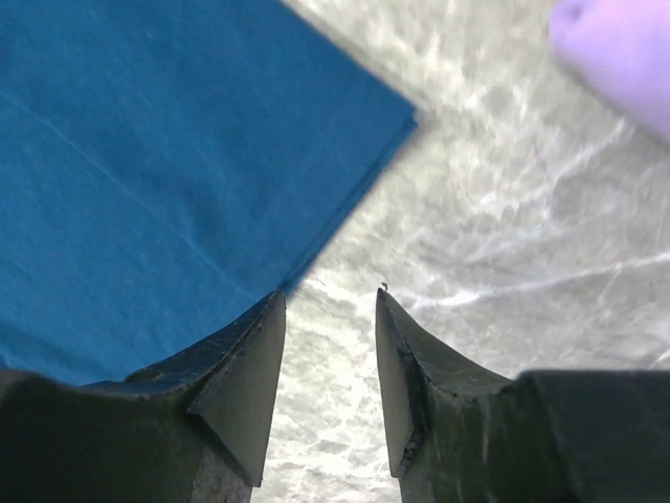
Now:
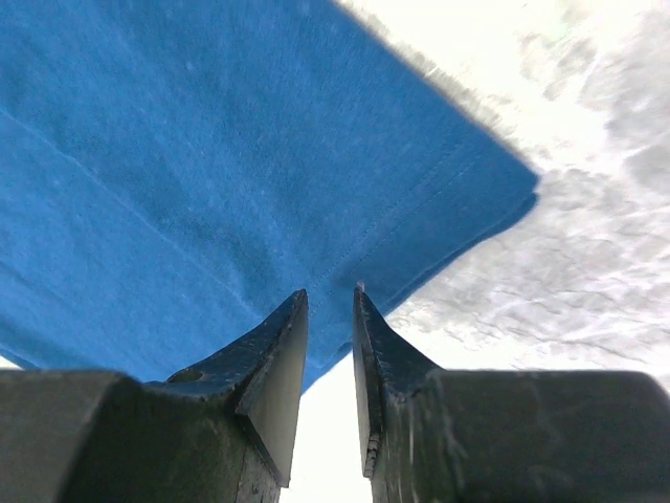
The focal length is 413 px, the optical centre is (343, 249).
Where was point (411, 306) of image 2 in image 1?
[339, 243]
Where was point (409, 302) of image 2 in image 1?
[337, 239]
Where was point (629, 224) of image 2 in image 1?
[493, 149]
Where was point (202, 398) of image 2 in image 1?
on the gripper
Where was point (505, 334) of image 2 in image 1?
[418, 263]
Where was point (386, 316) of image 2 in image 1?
[319, 256]
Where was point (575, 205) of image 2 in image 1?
[451, 138]
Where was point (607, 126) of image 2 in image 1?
[462, 70]
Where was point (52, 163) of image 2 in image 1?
[28, 130]
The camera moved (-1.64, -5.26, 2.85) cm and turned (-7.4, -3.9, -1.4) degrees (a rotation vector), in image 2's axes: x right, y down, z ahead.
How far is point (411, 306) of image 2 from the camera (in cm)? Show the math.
Match in image 1: (339, 243)
Lens distortion: small
With the camera's turn undone = (339, 243) rotated by (7.4, 3.9, 1.4) degrees = (368, 189)
Disparity in y = 189 - 306 = -117 px
Pixels from centre = 189 - 249 = -60 px
Depth = (focal length · move down - pixels from centre · move ahead) / disparity = (413 · (-5.26) - (-60) · 2.85) / (-117) = (-2172.38 - (-171)) / (-117) = -2001.38 / (-117) = 17.1 cm
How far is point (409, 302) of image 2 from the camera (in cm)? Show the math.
Match in image 1: (337, 239)
Lens distortion: small
With the camera's turn undone = (337, 239) rotated by (7.4, 3.9, 1.4) degrees = (366, 185)
Disparity in y = 185 - 302 = -117 px
Pixels from centre = 185 - 249 = -64 px
Depth = (focal length · move down - pixels from centre · move ahead) / disparity = (413 · (-5.26) - (-64) · 2.85) / (-117) = (-2172.38 - (-182.4)) / (-117) = -1989.98 / (-117) = 17.0 cm
